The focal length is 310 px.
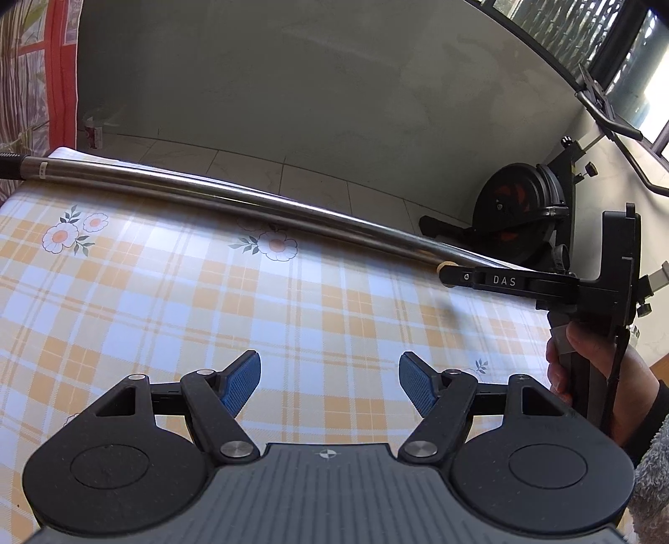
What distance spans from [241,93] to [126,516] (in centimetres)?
132.3

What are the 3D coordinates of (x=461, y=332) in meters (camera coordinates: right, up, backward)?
(0.141, -0.053, -0.311)

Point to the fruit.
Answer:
(453, 263)

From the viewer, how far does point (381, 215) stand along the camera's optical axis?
1318 millimetres

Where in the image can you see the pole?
(250, 205)

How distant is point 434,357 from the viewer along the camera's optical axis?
0.904 feet

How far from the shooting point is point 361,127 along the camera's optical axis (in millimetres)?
1193

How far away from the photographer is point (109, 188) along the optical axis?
251 mm

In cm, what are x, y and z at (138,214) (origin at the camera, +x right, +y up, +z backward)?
(-18.2, 6.6, -25.5)

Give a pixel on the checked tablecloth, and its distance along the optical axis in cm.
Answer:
(208, 301), 23.0 cm

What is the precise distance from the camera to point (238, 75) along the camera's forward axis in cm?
98.4

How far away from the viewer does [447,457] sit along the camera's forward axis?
0.182ft

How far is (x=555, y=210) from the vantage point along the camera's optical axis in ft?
2.941

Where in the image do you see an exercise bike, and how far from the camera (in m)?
[522, 209], 1.053 m

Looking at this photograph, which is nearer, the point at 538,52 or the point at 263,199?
the point at 263,199

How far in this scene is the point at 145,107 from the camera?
3.323 ft

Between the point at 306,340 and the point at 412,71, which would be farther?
the point at 412,71

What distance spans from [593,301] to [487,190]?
4.285 feet

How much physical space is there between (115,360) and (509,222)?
1.319 meters

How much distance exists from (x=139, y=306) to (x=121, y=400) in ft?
0.499

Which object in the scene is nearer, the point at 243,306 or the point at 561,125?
the point at 243,306
